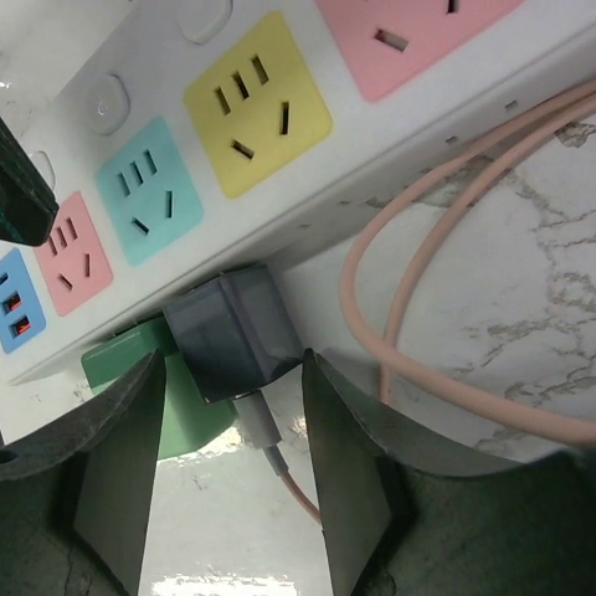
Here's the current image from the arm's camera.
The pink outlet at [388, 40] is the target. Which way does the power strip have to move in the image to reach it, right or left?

right

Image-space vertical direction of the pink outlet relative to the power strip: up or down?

up

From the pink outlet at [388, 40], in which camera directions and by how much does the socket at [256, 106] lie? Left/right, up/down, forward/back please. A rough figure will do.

left: 0.03 meters; down: 0.01 meters; forward: 0.02 meters

